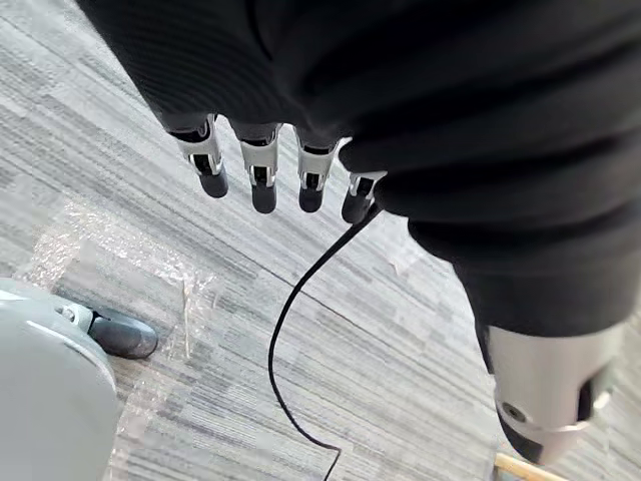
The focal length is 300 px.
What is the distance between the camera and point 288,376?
0.637 metres

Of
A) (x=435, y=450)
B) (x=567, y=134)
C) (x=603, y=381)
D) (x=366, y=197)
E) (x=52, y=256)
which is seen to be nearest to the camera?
(x=567, y=134)

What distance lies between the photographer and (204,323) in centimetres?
58.1

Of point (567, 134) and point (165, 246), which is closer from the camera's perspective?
point (567, 134)

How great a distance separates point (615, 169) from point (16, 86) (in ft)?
2.546

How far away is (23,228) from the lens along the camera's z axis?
492 mm

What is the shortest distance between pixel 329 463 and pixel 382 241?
511 mm

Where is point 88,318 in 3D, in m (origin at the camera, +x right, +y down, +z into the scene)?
(-0.371, 0.105, 0.470)

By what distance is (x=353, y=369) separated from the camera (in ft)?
2.297

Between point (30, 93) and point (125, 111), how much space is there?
14.2 centimetres

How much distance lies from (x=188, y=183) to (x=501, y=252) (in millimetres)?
634

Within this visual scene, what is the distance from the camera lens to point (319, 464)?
64.7 centimetres

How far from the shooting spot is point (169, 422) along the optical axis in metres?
0.543

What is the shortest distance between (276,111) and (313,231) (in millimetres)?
604

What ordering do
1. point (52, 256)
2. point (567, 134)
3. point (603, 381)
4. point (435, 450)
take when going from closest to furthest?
point (567, 134) < point (603, 381) < point (52, 256) < point (435, 450)

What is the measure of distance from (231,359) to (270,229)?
0.889 ft

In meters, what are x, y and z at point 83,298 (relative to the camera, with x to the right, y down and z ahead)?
(-0.415, 0.081, 0.515)

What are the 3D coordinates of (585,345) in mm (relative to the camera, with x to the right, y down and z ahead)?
(57, 21, 67)

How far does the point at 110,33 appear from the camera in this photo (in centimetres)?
6.8

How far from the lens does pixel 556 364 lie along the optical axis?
3.00 inches

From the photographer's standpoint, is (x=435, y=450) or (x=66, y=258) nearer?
(x=66, y=258)

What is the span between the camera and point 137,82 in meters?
0.081

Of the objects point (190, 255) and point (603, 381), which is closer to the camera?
point (603, 381)
